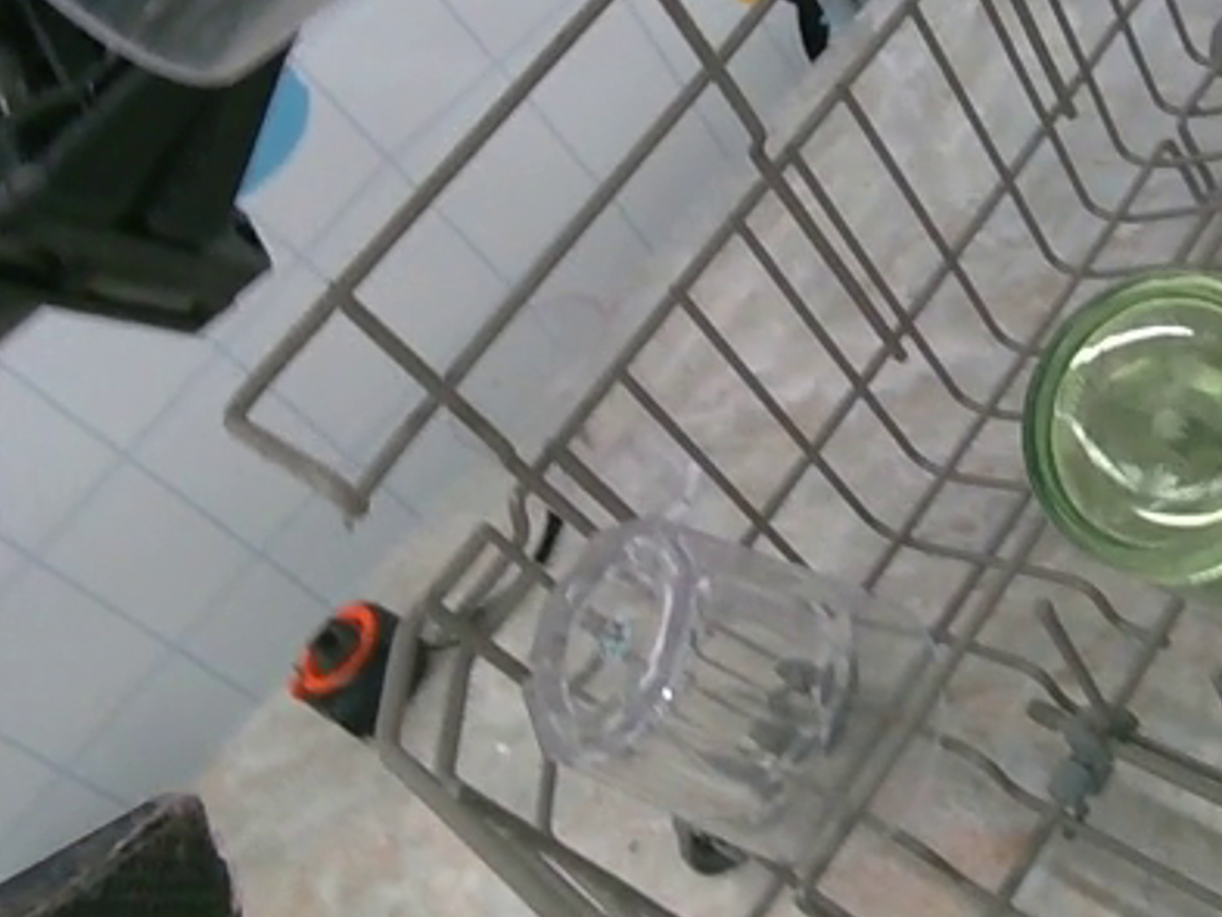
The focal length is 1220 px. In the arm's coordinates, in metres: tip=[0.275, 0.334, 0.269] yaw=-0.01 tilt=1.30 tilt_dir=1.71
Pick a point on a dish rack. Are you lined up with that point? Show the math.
Dish rack: pixel (1127, 893)
Where the gripper would land if lowered straight down: below the image
Error right in the image ≈ -0.044 m
Error up in the image ≈ 0.110 m
Image right, in the arm's axes = (cos(yaw), sin(yaw)) = (cos(-0.01), sin(-0.01)) = (1.000, -0.010)
Image up, in the arm's axes = (-sin(yaw), cos(yaw)) = (0.010, 1.000)
Move = error right × image right + error up × image up = -0.044 × (1.000, -0.010) + 0.110 × (0.010, 1.000) = (-0.043, 0.110) m
Goal = tip + move = (0.275, 0.334) + (-0.043, 0.110) = (0.232, 0.444) m
Length of the move = √((-0.043)² + 0.110²) = 0.118 m
Lined up (within 0.02 m)? 0.118 ≥ 0.02, so no
